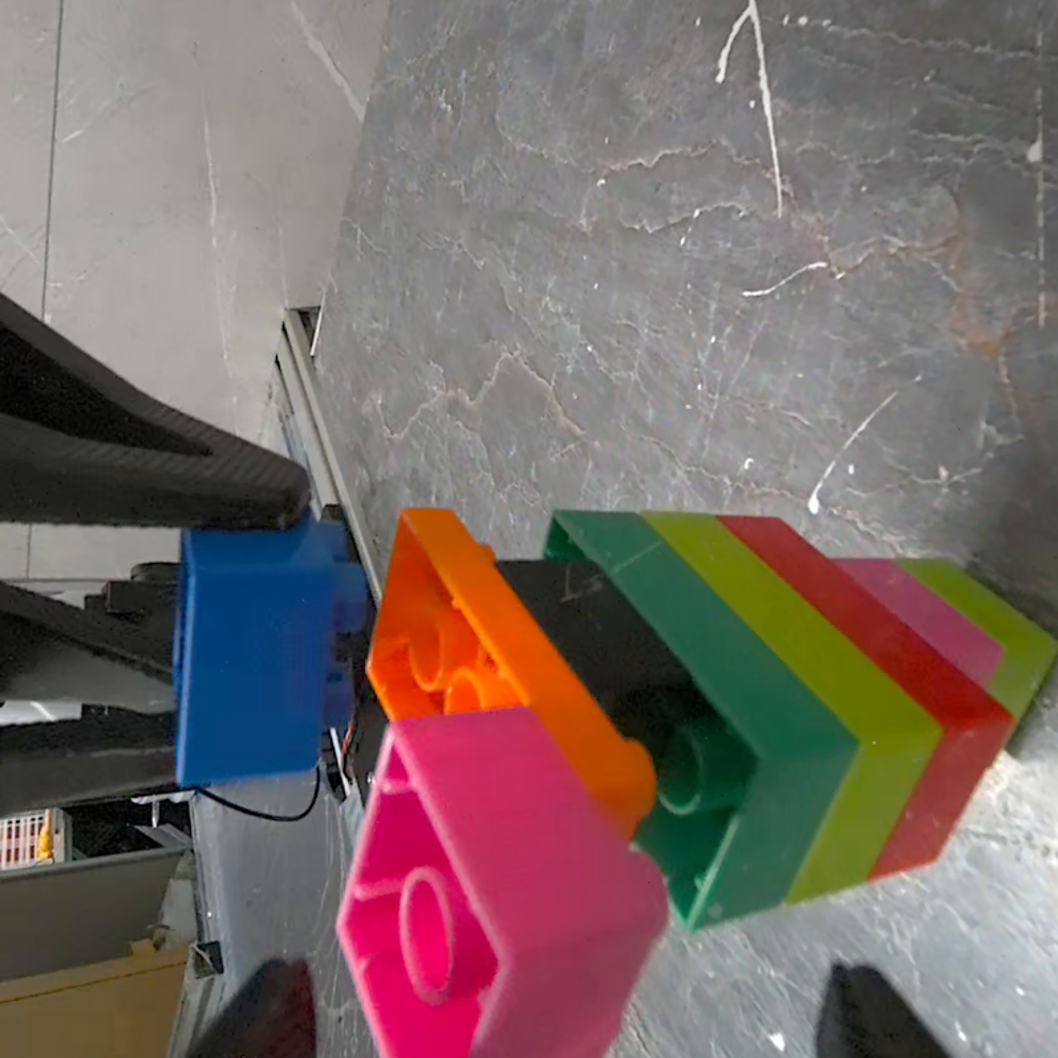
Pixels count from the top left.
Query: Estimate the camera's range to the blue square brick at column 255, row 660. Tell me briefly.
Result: Around 12.5 centimetres.
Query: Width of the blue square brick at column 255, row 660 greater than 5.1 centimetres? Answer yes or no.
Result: No.
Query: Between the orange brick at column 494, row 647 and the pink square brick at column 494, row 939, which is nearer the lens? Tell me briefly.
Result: Going with the pink square brick.
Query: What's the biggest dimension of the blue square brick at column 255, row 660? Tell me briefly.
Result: About 3.4 centimetres, I think.
